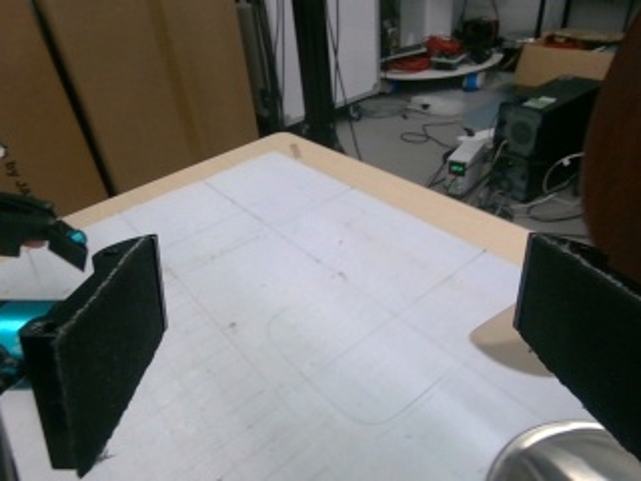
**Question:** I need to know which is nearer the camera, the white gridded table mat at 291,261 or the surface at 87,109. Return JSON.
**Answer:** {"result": "white gridded table mat at 291,261"}

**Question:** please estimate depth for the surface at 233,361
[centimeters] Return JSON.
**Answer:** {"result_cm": 36.2}

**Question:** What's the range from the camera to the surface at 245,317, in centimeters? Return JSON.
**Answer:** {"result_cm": 40.3}

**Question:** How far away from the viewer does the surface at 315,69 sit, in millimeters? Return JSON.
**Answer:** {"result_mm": 1464}

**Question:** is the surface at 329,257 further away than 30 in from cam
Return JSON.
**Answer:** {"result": false}

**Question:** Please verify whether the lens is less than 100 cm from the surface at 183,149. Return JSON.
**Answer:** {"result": false}

